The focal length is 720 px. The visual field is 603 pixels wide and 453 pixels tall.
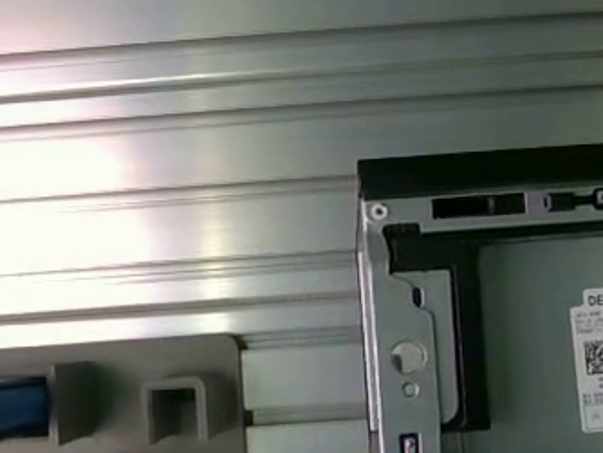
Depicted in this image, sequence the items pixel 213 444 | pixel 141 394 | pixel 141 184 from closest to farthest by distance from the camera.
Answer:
pixel 141 394
pixel 213 444
pixel 141 184

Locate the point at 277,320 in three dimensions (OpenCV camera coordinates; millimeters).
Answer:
(-12, 49, 372)

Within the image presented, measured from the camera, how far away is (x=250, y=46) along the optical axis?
393 millimetres

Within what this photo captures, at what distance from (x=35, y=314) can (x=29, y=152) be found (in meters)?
0.087

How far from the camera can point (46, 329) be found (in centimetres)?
38.2

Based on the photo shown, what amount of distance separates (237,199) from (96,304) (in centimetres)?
9.2

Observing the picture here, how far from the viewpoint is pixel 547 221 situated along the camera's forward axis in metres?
0.202

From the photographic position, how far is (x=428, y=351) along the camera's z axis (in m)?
0.195

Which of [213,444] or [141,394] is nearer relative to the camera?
[141,394]

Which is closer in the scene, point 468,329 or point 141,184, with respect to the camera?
point 468,329

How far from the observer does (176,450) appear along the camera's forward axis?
1.187ft

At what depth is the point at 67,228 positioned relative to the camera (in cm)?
38.8

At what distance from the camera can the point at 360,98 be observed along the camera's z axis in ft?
1.263

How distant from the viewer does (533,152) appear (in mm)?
205

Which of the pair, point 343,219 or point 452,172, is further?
point 343,219

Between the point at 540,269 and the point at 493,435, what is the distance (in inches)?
2.02

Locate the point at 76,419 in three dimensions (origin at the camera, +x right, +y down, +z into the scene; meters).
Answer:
(-0.109, 0.094, 0.349)

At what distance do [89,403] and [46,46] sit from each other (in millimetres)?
193

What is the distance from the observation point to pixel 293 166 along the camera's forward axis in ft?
1.256

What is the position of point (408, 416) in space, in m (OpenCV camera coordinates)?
(0.030, 0.052, 0.193)

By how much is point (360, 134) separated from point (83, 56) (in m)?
0.155

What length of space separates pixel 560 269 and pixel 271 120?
0.698 ft

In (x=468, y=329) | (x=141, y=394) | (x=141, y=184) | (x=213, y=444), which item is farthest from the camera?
(x=141, y=184)
